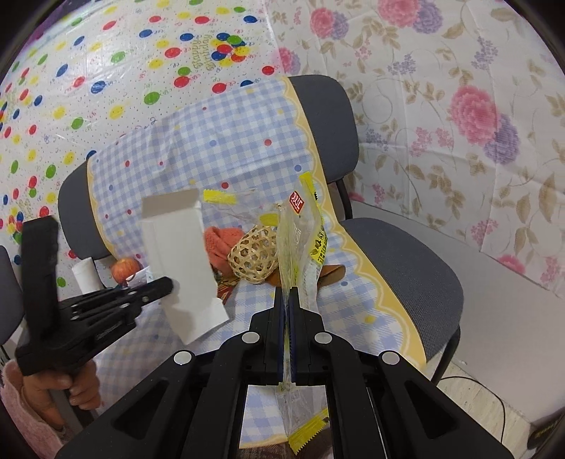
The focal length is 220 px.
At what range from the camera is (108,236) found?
424mm

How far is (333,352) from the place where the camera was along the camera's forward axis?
66mm

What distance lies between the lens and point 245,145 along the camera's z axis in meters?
0.42

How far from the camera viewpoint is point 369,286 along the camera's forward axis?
27.2 cm

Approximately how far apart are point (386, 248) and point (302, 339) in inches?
11.79

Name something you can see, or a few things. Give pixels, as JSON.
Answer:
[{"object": "clear plastic bag", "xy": [300, 240]}]

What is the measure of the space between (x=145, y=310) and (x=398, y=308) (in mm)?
398

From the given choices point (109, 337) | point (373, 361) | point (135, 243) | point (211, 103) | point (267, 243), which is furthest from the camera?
point (135, 243)

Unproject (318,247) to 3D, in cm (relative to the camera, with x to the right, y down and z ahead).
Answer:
(2.4, 0.5, 15.3)

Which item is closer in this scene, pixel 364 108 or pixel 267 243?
pixel 267 243

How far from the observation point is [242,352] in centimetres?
6.6

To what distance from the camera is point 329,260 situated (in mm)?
351

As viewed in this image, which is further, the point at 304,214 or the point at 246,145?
the point at 246,145

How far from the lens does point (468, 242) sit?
0.34 m

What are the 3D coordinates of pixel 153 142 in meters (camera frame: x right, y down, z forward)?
(-0.294, -0.220, 0.387)

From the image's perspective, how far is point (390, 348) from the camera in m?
0.19

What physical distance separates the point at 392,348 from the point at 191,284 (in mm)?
228

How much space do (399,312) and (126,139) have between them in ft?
2.06
